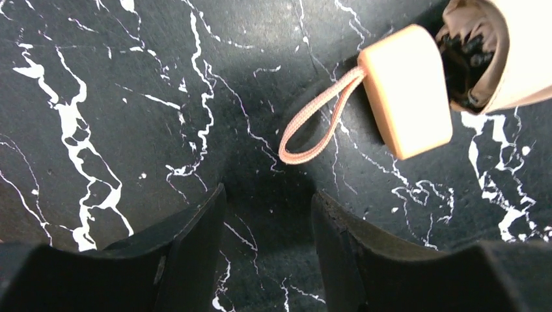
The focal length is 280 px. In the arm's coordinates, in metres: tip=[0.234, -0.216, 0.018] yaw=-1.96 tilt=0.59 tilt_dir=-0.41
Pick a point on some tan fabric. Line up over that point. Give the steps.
Tan fabric: at (512, 22)
Where the gripper would land: (266, 190)
Offset right in the image: about 0.072 m
Offset up in the image: about 0.074 m
Image right, in the arm's axes = (cos(yaw), sin(yaw)) = (cos(-1.96), sin(-1.96)) = (-0.379, -0.925)
Image up, in the arm's axes = (-sin(yaw), cos(yaw)) = (0.925, -0.379)
Move = offset right * image right + offset up * image up = 0.072 * (-0.379, -0.925) + 0.074 * (0.925, -0.379) = (0.041, -0.095) m
Target = tip + move = (0.234, -0.216) + (0.041, -0.095) = (0.275, -0.311) m
Distance to move = sqrt(0.041^2 + (-0.095)^2) = 0.103 m
Lined up already (within 0.02 m)? 0.103 >= 0.02, so no
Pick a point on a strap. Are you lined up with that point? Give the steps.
Strap: at (349, 81)
Where the gripper would land: (266, 190)
Offset right in the image: about 0.033 m
Offset up in the image: about 0.057 m
Image right, in the arm's axes = (cos(yaw), sin(yaw)) = (cos(-1.96), sin(-1.96)) = (-0.379, -0.925)
Image up, in the arm's axes = (-sin(yaw), cos(yaw)) = (0.925, -0.379)
Move = offset right * image right + offset up * image up = 0.033 * (-0.379, -0.925) + 0.057 * (0.925, -0.379) = (0.040, -0.052) m
Target = tip + move = (0.234, -0.216) + (0.040, -0.052) = (0.274, -0.268) m
Distance to move = sqrt(0.040^2 + (-0.052)^2) = 0.066 m
Lined up (within 0.02 m)? 0.066 >= 0.02, so no
